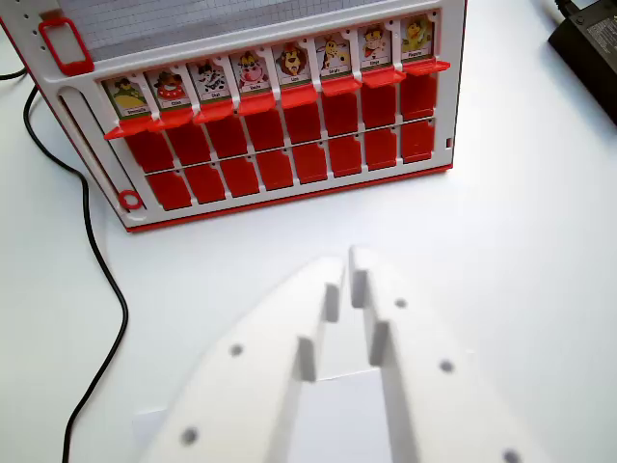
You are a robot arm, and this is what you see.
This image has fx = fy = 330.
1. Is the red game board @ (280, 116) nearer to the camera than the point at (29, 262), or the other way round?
the red game board @ (280, 116)
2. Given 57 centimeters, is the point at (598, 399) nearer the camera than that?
yes
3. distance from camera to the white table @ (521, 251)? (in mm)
282 millimeters
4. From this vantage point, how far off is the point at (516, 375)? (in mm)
254 millimeters
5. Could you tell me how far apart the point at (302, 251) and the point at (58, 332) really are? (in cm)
21.9 centimeters
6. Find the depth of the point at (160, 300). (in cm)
29.2 centimeters
